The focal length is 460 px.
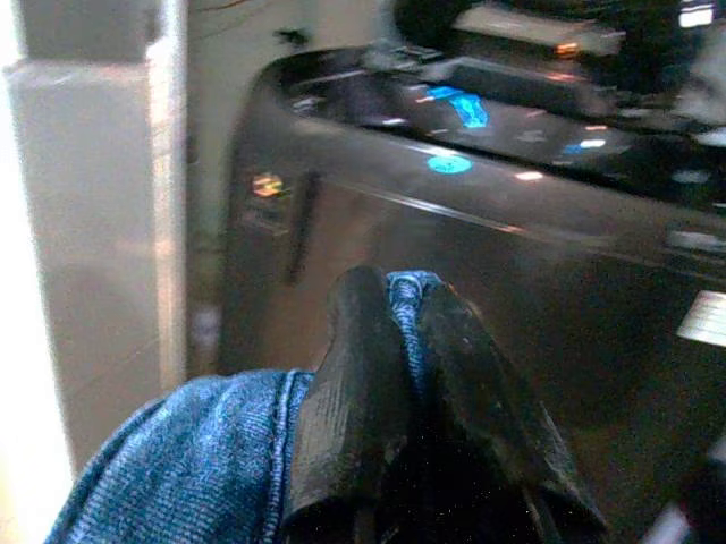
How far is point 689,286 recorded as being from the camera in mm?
347

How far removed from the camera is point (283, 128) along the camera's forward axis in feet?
1.323

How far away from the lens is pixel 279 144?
1.329ft

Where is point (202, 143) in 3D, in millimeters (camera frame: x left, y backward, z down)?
(152, -432, -117)

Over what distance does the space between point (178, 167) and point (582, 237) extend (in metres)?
0.356

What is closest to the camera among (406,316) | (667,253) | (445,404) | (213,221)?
(445,404)

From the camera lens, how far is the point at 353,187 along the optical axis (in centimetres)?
40.0

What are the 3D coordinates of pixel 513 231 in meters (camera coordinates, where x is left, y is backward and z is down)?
(-0.122, -0.377, -0.029)

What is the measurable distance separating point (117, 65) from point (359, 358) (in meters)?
0.377

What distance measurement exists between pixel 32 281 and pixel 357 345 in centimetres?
36.3

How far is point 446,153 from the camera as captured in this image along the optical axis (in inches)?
14.61

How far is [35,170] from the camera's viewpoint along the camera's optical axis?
316 mm

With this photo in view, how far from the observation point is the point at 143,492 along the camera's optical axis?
7.4 cm

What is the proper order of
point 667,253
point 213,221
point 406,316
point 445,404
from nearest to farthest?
point 445,404 → point 406,316 → point 667,253 → point 213,221

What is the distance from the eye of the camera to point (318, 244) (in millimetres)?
425

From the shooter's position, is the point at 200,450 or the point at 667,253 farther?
the point at 667,253

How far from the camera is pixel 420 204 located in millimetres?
391

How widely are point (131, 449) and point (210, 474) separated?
0.050 feet

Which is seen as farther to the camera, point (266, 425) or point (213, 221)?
point (213, 221)

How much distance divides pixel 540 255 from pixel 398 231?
0.119 meters

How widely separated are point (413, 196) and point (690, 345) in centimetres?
25.0

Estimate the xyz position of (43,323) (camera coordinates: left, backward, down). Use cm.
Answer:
(25.1, -35.9, 4.4)

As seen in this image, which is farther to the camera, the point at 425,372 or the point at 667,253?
the point at 667,253
